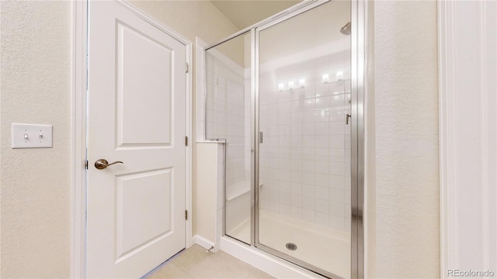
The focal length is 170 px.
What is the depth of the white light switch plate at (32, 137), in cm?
80.4
